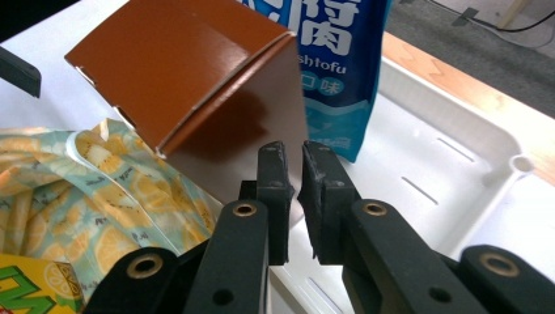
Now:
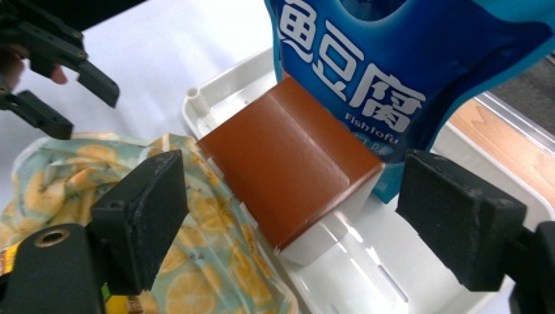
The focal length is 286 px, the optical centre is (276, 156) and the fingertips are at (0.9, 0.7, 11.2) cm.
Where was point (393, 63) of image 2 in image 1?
out of view
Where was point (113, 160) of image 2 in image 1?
[36, 149]
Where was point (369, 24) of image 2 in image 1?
out of view
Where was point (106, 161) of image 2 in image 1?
[32, 155]
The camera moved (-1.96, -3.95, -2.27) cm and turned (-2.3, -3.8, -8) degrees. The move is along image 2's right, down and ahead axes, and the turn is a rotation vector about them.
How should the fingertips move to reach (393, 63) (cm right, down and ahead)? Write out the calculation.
Match in image 1: out of view, so can't triangulate
Depth by eye ~ 14.3 cm
Right of the camera = (x - centre x) * depth / focal length = (393 - 276) * 14.3 / 286 = 5.9 cm
Down from the camera = (y - centre y) * depth / focal length = (63 - 156) * 14.3 / 286 = -4.7 cm
Offset = (right, down, depth) - fingertips = (5.9, -4.7, 14.3) - (0.9, 0.7, 11.2) = (5.0, -5.4, 3.1) cm
Between the fingers? no
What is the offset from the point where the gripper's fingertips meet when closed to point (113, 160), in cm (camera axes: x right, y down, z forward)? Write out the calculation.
Match in image 1: (36, 149)
Lens distortion: small
With the camera's turn undone = (36, 149) rotated by (2.3, 3.8, 8) degrees = (70, 108)
Parallax in y = 108 - 160 = -52 px
Pixels from centre = 108 - 156 = -48 px
Depth = (focal length * move down - pixels from centre * move ahead) / parallax = (286 * (-3.95) - (-48) * (-2.27)) / (-52) = (-1129.7 - 108.96) / (-52) = -1238.66 / (-52) = 23.8 cm
Right of the camera = (x - centre x) * depth / focal length = (113 - 276) * 23.8 / 286 = -13.6 cm
Down from the camera = (y - centre y) * depth / focal length = (160 - 156) * 23.8 / 286 = 0.3 cm
Offset = (right, down, depth) - fingertips = (-13.6, 0.3, 23.8) - (0.9, 0.7, 11.2) = (-14.5, -0.4, 12.6) cm
Between the fingers? no
